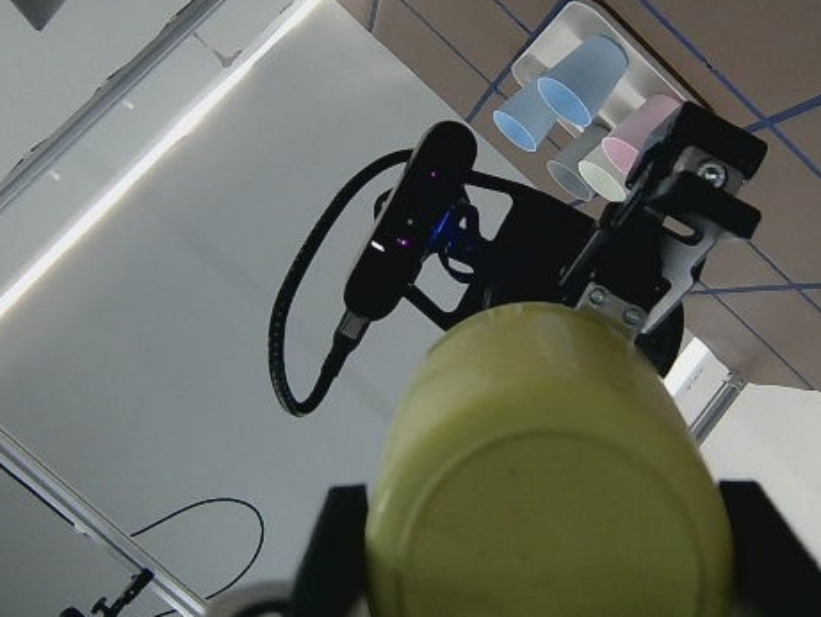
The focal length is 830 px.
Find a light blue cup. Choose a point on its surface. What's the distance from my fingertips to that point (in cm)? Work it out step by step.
Where the fingertips would meet: pixel (541, 521), depth ≈ 16.0 cm
Light blue cup: pixel (577, 84), depth ≈ 90.3 cm
Ahead = object depth - fingertip depth = 90.3 - 16.0 = 74.3 cm
Right of the fingertips ≈ 9.4 cm
Down from the fingertips ≈ -20.8 cm
Total distance = sqrt(ahead^2 + right^2 + down^2) = sqrt(74.3^2 + 9.4^2 + (-20.8)^2) = 77.7 cm
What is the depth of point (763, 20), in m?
0.73
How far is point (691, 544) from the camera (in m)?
0.13
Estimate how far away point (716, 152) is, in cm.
23.7
